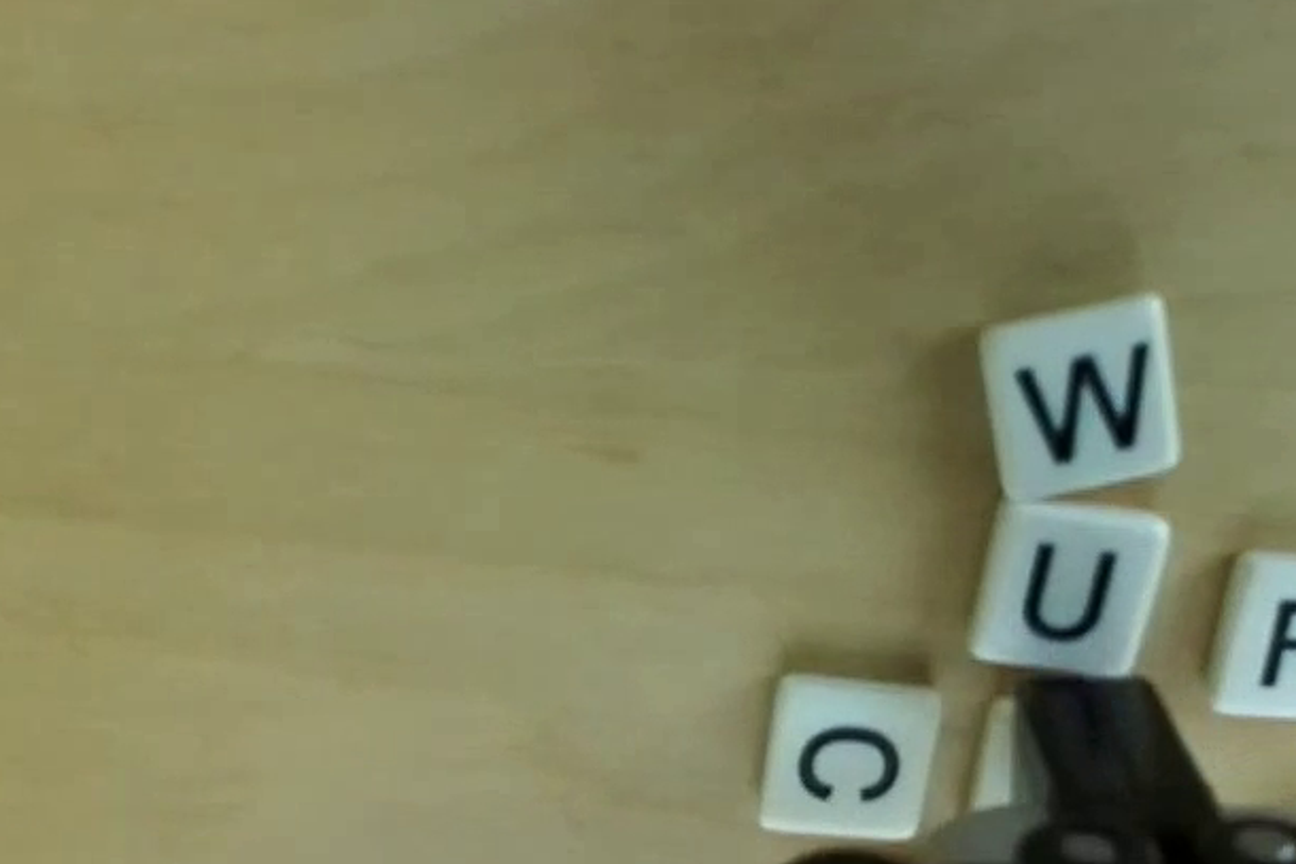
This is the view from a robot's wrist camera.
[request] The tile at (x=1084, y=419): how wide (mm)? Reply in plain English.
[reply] It's about 19 mm across.
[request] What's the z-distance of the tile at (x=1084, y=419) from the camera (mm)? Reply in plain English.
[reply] Somewhere near 160 mm.
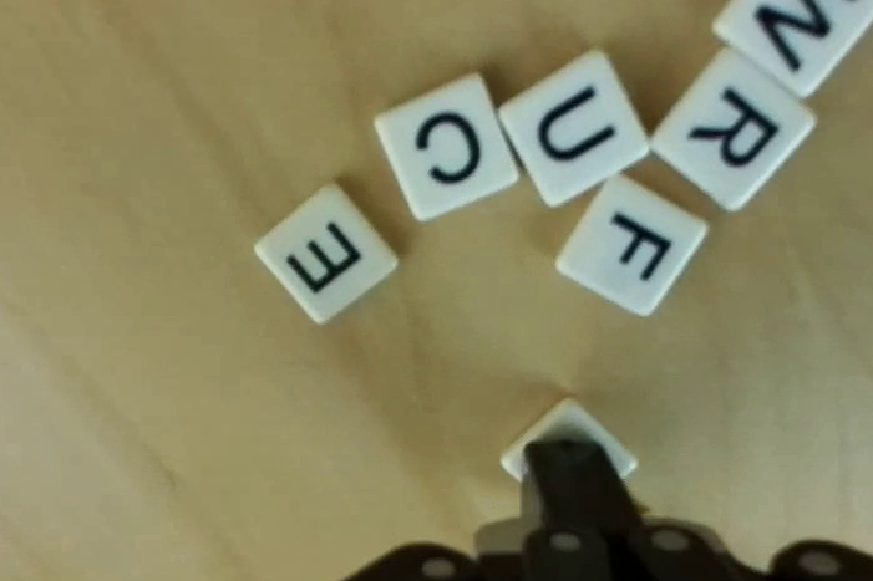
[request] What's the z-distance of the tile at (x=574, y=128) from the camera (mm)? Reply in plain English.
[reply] Somewhere near 145 mm.
